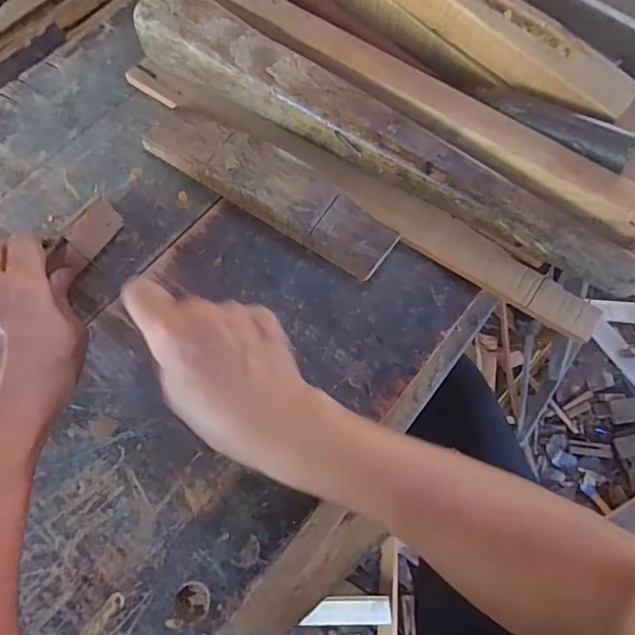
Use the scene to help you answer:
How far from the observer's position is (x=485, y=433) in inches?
21.86

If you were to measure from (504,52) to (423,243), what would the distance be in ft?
0.542

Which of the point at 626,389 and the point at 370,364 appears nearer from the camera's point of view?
the point at 370,364

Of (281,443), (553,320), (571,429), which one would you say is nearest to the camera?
(281,443)

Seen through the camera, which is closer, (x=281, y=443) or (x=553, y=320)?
(x=281, y=443)

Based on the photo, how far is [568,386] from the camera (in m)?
1.041

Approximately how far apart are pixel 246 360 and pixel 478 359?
876 mm

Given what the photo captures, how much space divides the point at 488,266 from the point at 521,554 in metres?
0.188

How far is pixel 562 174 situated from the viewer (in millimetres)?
338

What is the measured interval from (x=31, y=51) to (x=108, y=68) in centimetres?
10.3

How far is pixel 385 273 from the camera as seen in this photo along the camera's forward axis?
37.3 centimetres

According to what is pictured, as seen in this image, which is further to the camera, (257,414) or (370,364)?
(370,364)

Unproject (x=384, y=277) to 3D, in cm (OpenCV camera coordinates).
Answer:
(5.1, -3.2, 37.2)

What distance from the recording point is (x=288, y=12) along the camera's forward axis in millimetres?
393

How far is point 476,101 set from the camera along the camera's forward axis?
362 mm

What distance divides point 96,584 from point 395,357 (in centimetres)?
23.3

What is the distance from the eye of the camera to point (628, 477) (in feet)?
3.233

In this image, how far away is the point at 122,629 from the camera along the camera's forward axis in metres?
0.303

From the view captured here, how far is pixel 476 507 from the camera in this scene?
0.852ft

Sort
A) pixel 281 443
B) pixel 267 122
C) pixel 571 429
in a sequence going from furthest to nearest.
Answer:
pixel 571 429 > pixel 267 122 > pixel 281 443

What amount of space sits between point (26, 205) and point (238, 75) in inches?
7.56

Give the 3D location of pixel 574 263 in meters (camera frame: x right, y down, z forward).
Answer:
(0.173, -0.037, 0.330)

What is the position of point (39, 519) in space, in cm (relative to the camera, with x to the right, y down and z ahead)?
(-17.3, 12.4, 31.7)
